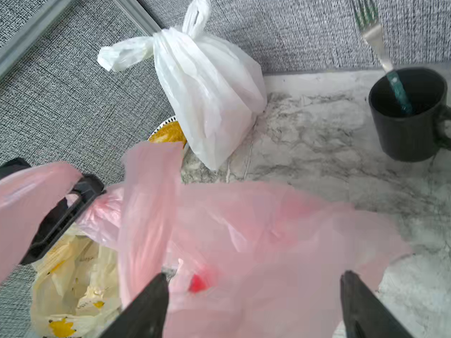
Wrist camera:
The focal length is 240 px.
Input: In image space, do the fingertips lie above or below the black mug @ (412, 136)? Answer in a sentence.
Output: The fingertips appear below the black mug @ (412, 136) in the frame.
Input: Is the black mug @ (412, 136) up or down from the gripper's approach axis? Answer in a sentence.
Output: In gripper coordinates, pointing straight at the black mug @ (412, 136) requires the gripper to move down.
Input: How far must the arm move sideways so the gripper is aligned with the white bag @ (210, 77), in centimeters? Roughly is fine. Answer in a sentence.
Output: Laterally, the white bag @ (210, 77) lies away from the gripper tips by 9 cm left.
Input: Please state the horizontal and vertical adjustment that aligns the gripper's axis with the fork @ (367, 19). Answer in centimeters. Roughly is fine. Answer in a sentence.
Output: The sideways and vertical offset from the gripper's axis to the fork @ (367, 19) is 14 cm right and 9 cm up.
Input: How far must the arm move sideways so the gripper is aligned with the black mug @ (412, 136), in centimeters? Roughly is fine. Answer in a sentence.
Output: Laterally, the black mug @ (412, 136) lies away from the gripper tips by 20 cm right.
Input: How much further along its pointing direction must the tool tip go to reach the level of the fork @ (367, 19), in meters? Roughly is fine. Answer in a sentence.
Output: Along the gripper's pointing direction, the fork @ (367, 19) lies ahead of the fingertips by 0.29 m.
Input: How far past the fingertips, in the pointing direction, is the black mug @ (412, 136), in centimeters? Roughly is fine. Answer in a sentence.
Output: The along-axis distance from the fingertips to the black mug @ (412, 136) works out to 22 cm.
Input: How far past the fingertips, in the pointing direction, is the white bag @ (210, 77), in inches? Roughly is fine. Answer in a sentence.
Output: The approach-axis offset between the TCP and the white bag @ (210, 77) is 17 in.
